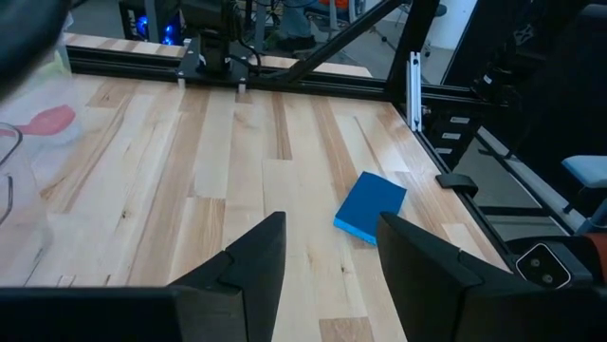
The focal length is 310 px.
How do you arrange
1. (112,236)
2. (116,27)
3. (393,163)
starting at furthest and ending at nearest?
1. (116,27)
2. (393,163)
3. (112,236)

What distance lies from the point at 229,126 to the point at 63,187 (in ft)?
0.73

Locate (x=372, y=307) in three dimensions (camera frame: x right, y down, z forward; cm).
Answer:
(6.1, 12.3, 28.2)

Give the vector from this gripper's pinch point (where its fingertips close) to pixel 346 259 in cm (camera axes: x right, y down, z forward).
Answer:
(3.3, 7.0, 21.0)

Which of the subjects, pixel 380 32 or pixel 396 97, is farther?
pixel 380 32

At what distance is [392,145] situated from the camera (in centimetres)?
50.8

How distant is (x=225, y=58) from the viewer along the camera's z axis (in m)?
0.56

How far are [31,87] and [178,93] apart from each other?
0.25 metres

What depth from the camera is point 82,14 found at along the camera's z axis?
288.0 centimetres

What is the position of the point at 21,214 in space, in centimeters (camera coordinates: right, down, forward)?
(-21.9, 3.1, 23.4)

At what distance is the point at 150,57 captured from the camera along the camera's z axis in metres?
0.58

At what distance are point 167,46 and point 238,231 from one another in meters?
0.54

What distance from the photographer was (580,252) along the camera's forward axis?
2.111 ft

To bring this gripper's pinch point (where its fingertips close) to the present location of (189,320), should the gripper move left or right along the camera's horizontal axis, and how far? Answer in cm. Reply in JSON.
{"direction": "left", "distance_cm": 2.4}

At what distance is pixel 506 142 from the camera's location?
88.59 inches

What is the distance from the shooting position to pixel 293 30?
2.83m

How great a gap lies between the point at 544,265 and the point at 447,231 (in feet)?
0.32

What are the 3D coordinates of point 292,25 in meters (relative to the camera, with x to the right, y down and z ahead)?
(-0.119, -1.377, 2.836)

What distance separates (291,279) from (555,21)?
664 millimetres

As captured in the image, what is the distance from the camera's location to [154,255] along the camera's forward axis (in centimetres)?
28.8

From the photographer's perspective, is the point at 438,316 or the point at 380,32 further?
the point at 380,32

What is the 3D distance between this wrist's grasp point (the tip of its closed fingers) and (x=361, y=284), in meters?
0.21

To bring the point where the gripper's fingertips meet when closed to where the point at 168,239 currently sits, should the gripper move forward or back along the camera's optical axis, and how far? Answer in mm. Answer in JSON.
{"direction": "forward", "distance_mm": 194}

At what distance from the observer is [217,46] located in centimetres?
53.3

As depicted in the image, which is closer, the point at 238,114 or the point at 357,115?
the point at 238,114

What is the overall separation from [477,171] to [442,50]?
2.01 meters

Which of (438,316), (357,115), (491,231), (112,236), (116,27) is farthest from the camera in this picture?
(116,27)
